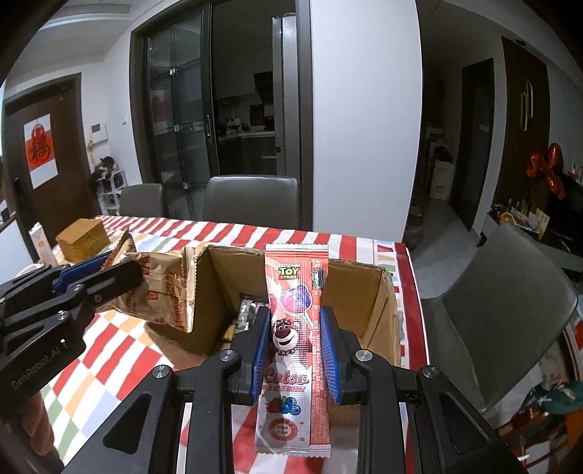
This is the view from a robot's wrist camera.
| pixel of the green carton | No green carton in this image. |
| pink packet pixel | (292, 366) |
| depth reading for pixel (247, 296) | 12 inches. |
